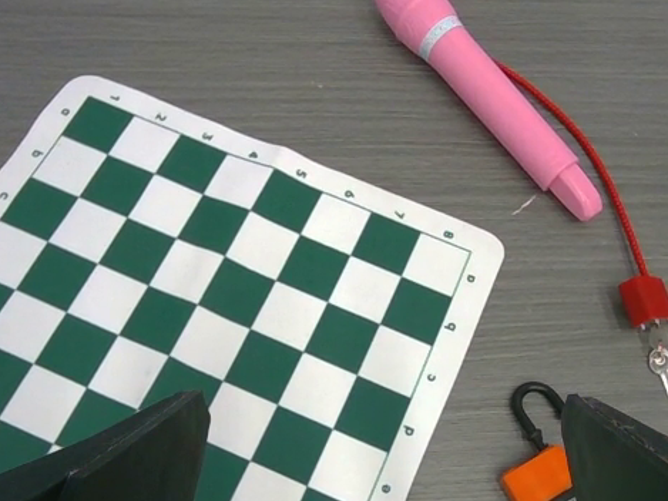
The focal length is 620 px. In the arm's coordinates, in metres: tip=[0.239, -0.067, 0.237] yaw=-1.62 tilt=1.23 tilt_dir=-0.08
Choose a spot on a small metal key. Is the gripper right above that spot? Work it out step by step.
Small metal key: at (660, 362)
Going straight down, the gripper lands at: (358, 496)
Error right in the picture ≈ 0.198 m
Error up in the picture ≈ 0.086 m
Picture right, in the arm's axes = (cos(yaw), sin(yaw)) = (cos(-1.62), sin(-1.62)) = (-0.049, -0.999)
Picture up, in the arm's axes = (-sin(yaw), cos(yaw)) = (0.999, -0.049)
Move = error right × picture right + error up × picture up = 0.198 × (-0.049, -0.999) + 0.086 × (0.999, -0.049) = (0.076, -0.202) m
Goal = tip + move = (0.239, -0.067) + (0.076, -0.202) = (0.315, -0.269) m
Distance to move = √(0.076² + (-0.202)²) = 0.216 m
Lined up (within 0.02 m)? 0.216 ≥ 0.02, so no
